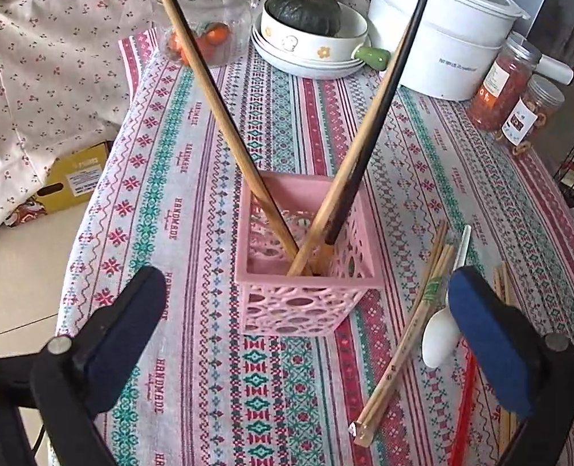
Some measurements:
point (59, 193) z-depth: 579 millimeters.
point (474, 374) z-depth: 251 millimeters.
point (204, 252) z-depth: 286 millimeters.
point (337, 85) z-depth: 448 millimeters.
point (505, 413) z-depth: 228 millimeters.
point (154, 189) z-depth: 305 millimeters.
